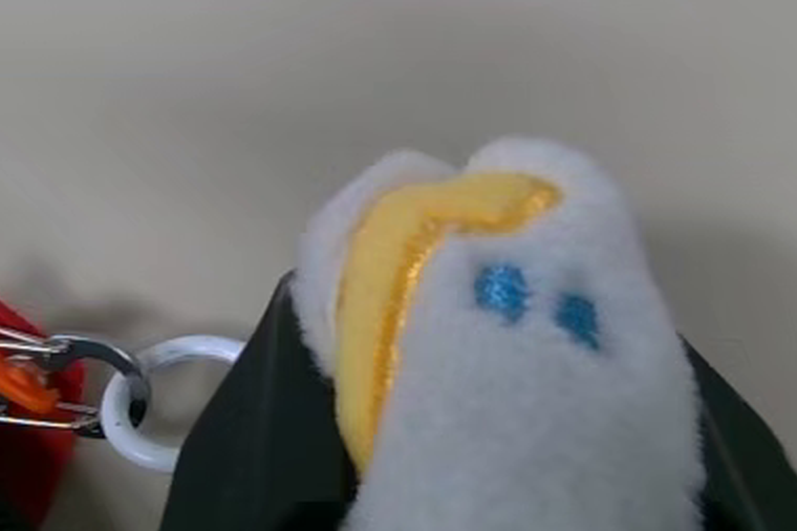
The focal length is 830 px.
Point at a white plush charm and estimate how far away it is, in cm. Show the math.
Pixel: (483, 313)
Opposite edges: (345, 438), (694, 405)
Apparent span = √((694 − 345)² + (438 − 405)²) = 351 px
True span ≈ 2.8 cm
Depth = focal length × true span ÷ apparent span = 830 × 2.8 ÷ 351 = 6.6 cm
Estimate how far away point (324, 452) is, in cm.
6.5
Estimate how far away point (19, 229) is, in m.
0.139
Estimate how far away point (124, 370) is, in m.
0.117
